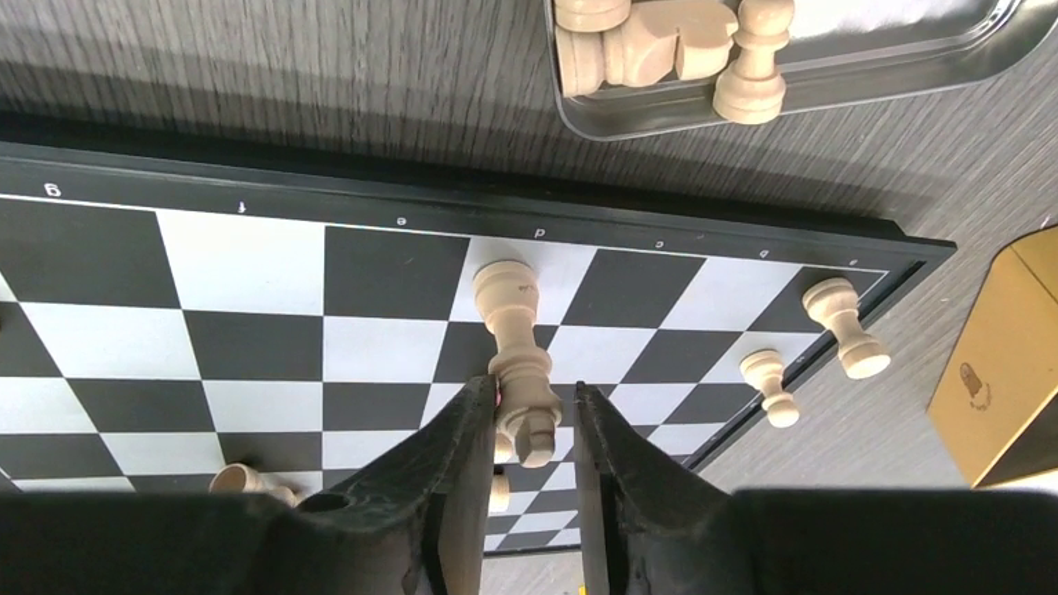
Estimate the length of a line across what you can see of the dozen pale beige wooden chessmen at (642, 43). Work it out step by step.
Actual span ≈ 3.8 cm
Opposite edges: (557, 56), (734, 31)
Apparent span = √((734 − 557)² + (56 − 31)²) = 179 px
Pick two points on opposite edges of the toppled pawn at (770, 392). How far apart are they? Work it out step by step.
Actual span ≈ 2.9 cm
Opposite edges: (757, 353), (782, 427)
Apparent span = √((782 − 757)² + (427 − 353)²) = 78 px
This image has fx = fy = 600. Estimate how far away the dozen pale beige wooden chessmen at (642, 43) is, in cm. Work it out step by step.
Distance from the camera = focal length × actual span / apparent span = 600 × 3.8 / 179 = 12.7 cm
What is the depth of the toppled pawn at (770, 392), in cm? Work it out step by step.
Distance from the camera = focal length × actual span / apparent span = 600 × 2.9 / 78 = 22.3 cm
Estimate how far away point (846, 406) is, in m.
0.347
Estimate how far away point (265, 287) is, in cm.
15.6
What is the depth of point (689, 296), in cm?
19.0
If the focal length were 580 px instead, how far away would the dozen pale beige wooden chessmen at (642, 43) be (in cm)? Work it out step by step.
Distance from the camera = focal length × actual span / apparent span = 580 × 3.8 / 179 = 12.3 cm
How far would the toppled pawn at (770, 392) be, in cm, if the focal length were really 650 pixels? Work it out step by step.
Distance from the camera = focal length × actual span / apparent span = 650 × 2.9 / 78 = 24.2 cm
